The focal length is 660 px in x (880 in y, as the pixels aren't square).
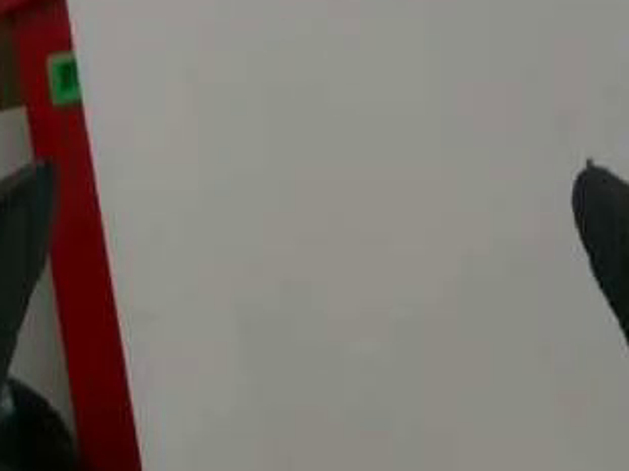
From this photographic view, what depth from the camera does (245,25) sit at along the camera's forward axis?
45.9cm

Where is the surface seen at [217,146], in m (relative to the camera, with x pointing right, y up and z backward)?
(-0.072, 0.049, -0.480)

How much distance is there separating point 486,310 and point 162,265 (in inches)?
9.46

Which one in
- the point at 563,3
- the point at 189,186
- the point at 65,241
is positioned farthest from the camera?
the point at 65,241

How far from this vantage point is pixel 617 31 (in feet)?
1.323

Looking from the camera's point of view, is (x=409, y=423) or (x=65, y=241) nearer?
(x=409, y=423)

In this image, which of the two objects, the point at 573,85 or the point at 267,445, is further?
the point at 267,445

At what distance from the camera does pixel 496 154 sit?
17.02 inches

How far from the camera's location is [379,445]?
1.602 feet

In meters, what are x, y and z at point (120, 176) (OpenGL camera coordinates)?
(-0.152, 0.034, -0.504)

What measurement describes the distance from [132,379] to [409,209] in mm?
250

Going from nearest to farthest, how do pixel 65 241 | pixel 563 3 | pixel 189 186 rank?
1. pixel 563 3
2. pixel 189 186
3. pixel 65 241

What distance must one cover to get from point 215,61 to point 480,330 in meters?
0.232

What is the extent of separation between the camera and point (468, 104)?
0.431m

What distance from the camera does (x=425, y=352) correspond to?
18.40 inches

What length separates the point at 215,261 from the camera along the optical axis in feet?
1.630

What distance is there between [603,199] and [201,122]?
0.389m

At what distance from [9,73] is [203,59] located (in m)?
0.521

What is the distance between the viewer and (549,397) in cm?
45.1

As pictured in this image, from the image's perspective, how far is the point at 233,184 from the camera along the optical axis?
482 mm

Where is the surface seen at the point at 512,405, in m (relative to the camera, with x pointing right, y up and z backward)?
(0.132, -0.085, -0.459)

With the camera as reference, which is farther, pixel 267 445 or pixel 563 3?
pixel 267 445

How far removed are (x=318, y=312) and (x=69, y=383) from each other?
0.362m
